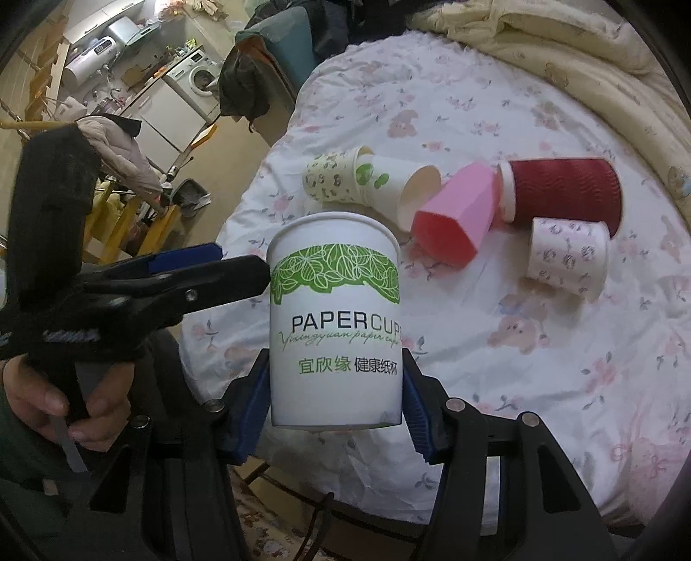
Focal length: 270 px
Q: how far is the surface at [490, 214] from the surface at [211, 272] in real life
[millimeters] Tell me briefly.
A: distance from the surface at [211, 272] to the surface at [490, 214] is roughly 219 mm
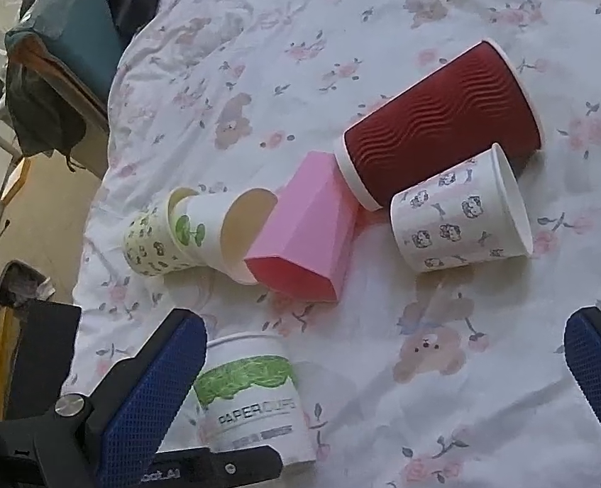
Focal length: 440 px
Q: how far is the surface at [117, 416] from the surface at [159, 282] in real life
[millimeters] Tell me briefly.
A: distance from the surface at [159, 282] to the surface at [117, 416] is roughly 337 mm
